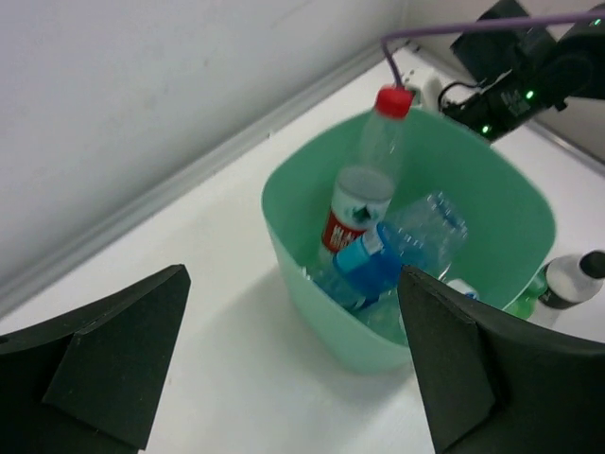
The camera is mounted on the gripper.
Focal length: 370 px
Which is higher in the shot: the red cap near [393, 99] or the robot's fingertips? The red cap near [393, 99]
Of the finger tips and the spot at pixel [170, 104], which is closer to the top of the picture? The spot at pixel [170, 104]
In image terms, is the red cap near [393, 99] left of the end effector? No
